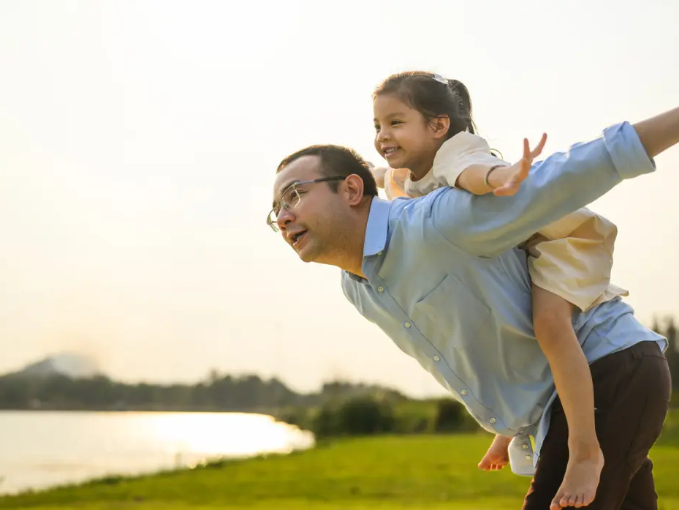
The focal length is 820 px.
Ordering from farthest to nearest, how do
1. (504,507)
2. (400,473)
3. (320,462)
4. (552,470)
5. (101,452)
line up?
1. (101,452)
2. (320,462)
3. (400,473)
4. (504,507)
5. (552,470)

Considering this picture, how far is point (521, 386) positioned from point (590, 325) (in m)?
0.27

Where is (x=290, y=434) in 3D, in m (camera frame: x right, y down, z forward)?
(-2.10, 7.70, 35.03)

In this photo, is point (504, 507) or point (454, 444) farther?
point (454, 444)

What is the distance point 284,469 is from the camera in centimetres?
1470

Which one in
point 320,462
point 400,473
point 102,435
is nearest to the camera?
point 400,473

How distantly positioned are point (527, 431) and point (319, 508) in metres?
6.72

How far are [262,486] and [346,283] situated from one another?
9837 mm

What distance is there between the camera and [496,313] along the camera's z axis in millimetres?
2296

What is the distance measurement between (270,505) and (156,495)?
268cm

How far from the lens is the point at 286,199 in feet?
8.33

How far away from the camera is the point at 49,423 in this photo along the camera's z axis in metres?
31.5

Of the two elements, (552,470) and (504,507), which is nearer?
(552,470)

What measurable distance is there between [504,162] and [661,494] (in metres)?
8.84

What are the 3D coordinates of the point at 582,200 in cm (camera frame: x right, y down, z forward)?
(61, -14, 205)

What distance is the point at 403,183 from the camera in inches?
119

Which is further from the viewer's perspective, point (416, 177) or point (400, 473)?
point (400, 473)

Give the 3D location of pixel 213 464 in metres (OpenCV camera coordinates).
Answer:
(-2.47, 4.08, 15.90)

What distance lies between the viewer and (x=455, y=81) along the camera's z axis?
3.10 metres

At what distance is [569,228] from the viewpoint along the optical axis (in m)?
2.37

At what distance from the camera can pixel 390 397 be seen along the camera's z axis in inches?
1142

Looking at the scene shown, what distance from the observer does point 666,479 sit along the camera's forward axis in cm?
1062

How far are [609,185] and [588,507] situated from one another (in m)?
0.92
